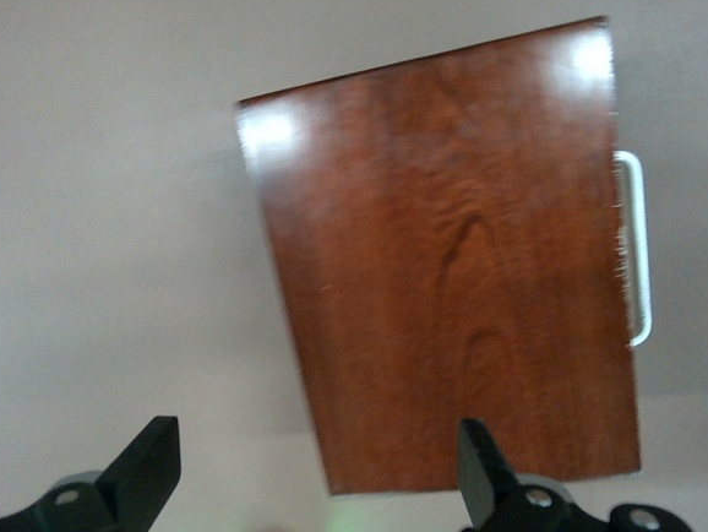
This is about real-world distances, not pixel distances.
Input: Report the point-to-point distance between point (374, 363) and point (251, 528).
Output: I get 48.5 cm.
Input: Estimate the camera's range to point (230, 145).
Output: Roughly 57.2 cm.
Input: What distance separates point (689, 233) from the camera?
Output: That's 52.3 cm.
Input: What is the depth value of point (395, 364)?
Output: It's 38.0 cm away.
